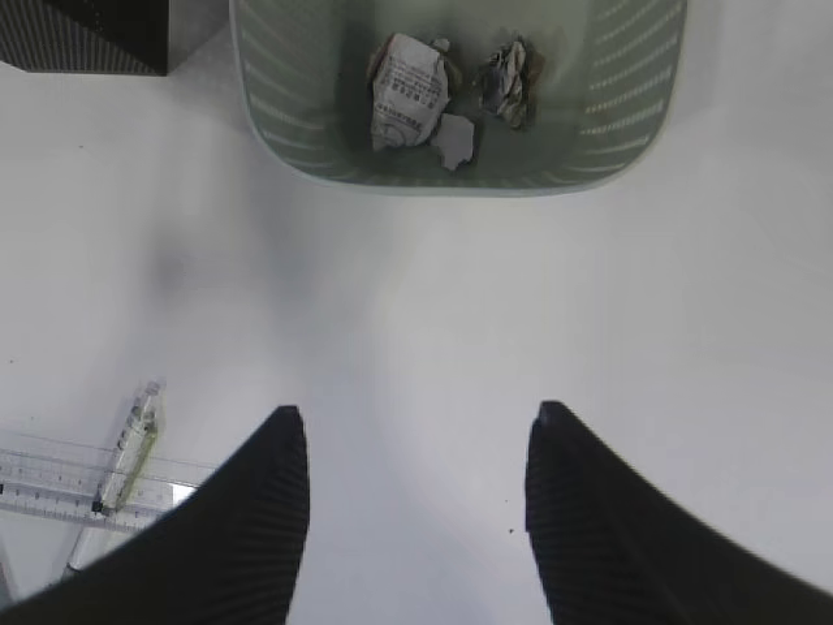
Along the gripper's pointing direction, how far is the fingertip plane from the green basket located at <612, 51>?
~7.8 in
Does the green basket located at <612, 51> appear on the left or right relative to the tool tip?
right
